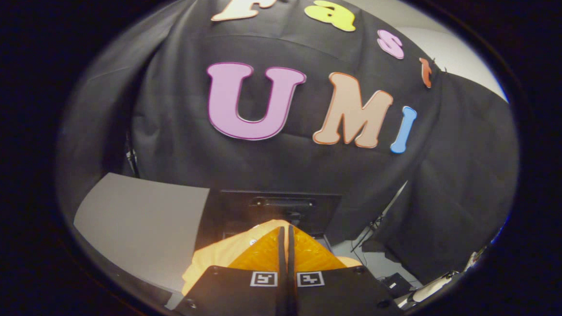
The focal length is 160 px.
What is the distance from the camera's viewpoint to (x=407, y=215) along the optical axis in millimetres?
831

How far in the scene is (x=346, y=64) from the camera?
0.417 meters

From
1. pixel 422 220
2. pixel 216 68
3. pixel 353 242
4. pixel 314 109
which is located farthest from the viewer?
pixel 353 242

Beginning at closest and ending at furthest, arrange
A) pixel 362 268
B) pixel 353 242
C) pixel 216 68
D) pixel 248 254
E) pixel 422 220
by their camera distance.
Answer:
1. pixel 362 268
2. pixel 248 254
3. pixel 216 68
4. pixel 422 220
5. pixel 353 242

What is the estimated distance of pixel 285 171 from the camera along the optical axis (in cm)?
60.1

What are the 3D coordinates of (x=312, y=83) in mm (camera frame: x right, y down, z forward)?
(97, -274, 449)

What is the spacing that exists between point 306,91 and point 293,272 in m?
0.512

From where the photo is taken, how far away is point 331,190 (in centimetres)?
69.9

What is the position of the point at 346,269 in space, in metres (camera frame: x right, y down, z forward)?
(0.034, 0.068, 0.058)

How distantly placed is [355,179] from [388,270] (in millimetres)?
1194

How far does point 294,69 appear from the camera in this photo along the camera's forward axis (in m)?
0.414

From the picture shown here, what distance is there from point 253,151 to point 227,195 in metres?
0.211

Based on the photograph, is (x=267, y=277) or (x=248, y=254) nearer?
(x=267, y=277)

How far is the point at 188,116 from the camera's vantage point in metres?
0.427

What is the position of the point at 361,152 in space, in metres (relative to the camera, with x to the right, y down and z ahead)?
(0.341, -0.031, 0.615)

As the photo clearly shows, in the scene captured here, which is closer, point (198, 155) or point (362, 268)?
point (362, 268)

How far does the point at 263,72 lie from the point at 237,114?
0.167 m

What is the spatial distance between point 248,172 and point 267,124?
214 millimetres

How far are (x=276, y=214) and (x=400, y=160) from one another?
2.405ft

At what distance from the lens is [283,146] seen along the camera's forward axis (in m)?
0.548

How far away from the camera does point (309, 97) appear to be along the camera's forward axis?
0.473 metres

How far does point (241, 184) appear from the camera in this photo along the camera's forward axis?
0.593 m
